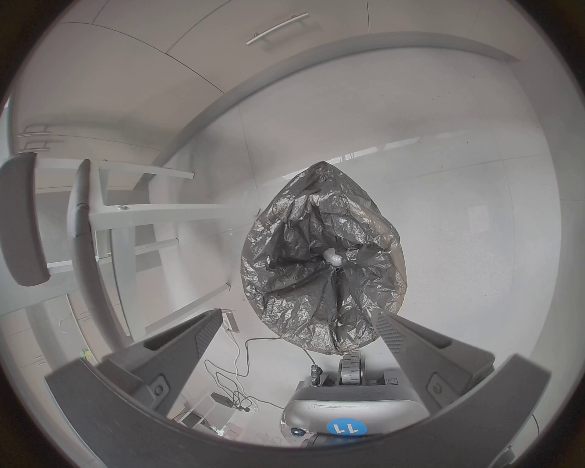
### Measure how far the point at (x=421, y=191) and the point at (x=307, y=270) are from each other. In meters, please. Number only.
0.356

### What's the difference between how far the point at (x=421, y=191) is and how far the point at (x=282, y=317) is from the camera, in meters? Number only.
0.101

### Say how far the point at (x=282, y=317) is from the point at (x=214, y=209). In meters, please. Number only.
0.260

